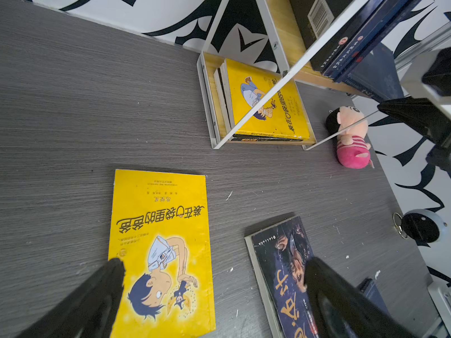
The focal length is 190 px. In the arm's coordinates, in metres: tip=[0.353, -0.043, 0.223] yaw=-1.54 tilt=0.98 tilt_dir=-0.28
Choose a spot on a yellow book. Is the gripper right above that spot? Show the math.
Yellow book: pixel (159, 231)
Where the gripper would land: (150, 264)
Gap right in the picture ~ 0.008 m
Gap up in the picture ~ 0.040 m
Picture right, in the arm's axes = (cos(yaw), sin(yaw)) = (cos(-1.54), sin(-1.54)) = (0.031, -1.000)
Picture up, in the arm's axes = (-sin(yaw), cos(yaw)) = (1.000, 0.031)
Move = gap right * picture right + gap up * picture up = 0.008 * (0.031, -1.000) + 0.040 * (1.000, 0.031) = (0.040, -0.007) m
New position = tip + move = (0.353, -0.043) + (0.040, -0.007) = (0.393, -0.050) m
Length of the move = sqrt(0.040**2 + (-0.007)**2) = 0.041 m
Lined up (within 0.02 m)? 0.041 >= 0.02, so no
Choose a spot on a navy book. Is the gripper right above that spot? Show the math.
Navy book: pixel (381, 20)
Where the gripper would land: (150, 264)
Gap right in the picture ~ 0.149 m
Gap up in the picture ~ 0.197 m
Picture right, in the arm's axes = (cos(yaw), sin(yaw)) = (cos(-1.54), sin(-1.54)) = (0.031, -1.000)
Picture up, in the arm's axes = (-sin(yaw), cos(yaw)) = (1.000, 0.031)
Move = gap right * picture right + gap up * picture up = 0.149 * (0.031, -1.000) + 0.197 * (1.000, 0.031) = (0.202, -0.143) m
New position = tip + move = (0.353, -0.043) + (0.202, -0.143) = (0.555, -0.186) m
Length of the move = sqrt(0.202**2 + (-0.143)**2) = 0.247 m
Lined up (within 0.02 m)? 0.247 >= 0.02, so no
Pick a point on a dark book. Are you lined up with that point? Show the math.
Dark book: pixel (316, 13)
Where the gripper would land: (150, 264)
Gap right in the picture ~ 0.120 m
Gap up in the picture ~ 0.245 m
Picture right, in the arm's axes = (cos(yaw), sin(yaw)) = (cos(-1.54), sin(-1.54)) = (0.031, -1.000)
Picture up, in the arm's axes = (-sin(yaw), cos(yaw)) = (1.000, 0.031)
Move = gap right * picture right + gap up * picture up = 0.120 * (0.031, -1.000) + 0.245 * (1.000, 0.031) = (0.249, -0.112) m
New position = tip + move = (0.353, -0.043) + (0.249, -0.112) = (0.602, -0.155) m
Length of the move = sqrt(0.249**2 + (-0.112)**2) = 0.273 m
Lined up (within 0.02 m)? 0.273 >= 0.02, so no
